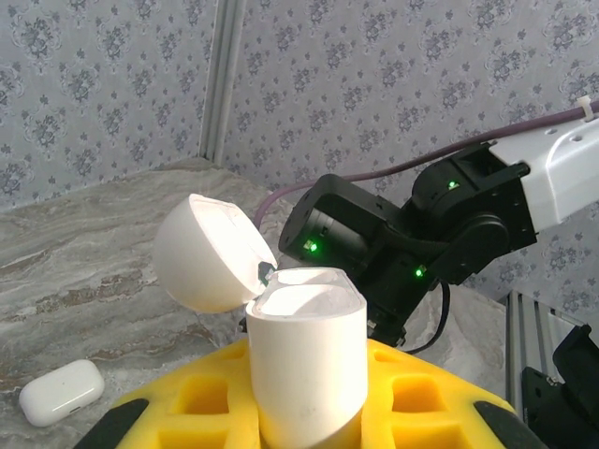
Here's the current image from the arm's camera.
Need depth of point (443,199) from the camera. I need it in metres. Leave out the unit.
0.223
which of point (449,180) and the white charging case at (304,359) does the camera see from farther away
point (449,180)
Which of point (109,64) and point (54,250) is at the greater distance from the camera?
point (109,64)
